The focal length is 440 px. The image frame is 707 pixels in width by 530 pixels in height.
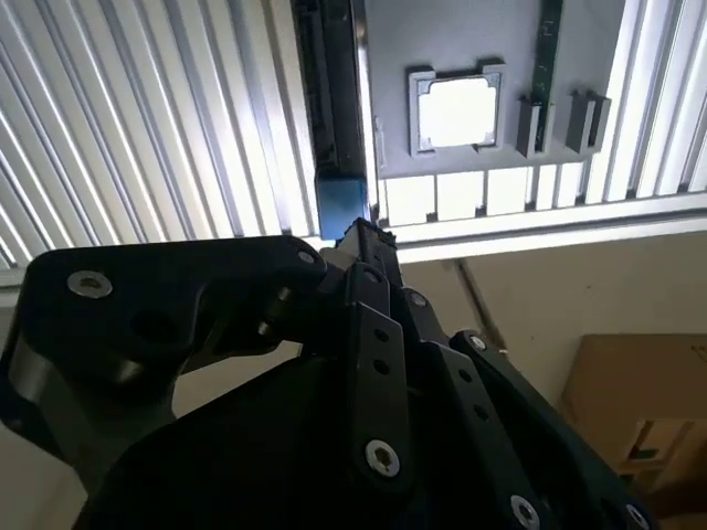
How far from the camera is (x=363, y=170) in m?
0.171

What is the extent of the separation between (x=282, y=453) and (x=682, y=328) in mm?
1507

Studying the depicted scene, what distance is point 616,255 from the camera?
3.621ft

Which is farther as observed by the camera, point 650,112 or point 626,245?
point 626,245

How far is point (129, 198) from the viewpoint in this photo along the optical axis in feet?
1.133

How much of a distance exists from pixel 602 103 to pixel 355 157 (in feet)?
0.665

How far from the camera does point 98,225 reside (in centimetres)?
35.9

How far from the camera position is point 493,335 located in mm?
541

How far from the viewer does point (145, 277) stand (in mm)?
81

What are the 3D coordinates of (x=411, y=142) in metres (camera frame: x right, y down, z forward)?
(0.041, -0.083, 0.303)

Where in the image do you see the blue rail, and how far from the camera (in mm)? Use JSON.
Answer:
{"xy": [339, 207], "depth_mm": 176}

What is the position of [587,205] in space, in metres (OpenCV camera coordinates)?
(0.187, -0.045, 0.345)

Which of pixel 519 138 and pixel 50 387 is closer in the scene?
pixel 50 387

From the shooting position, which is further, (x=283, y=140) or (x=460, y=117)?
(x=283, y=140)

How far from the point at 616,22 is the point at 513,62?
65mm

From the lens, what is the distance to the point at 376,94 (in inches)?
11.54

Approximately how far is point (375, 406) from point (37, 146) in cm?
36.0

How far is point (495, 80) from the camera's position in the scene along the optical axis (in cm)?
28.2
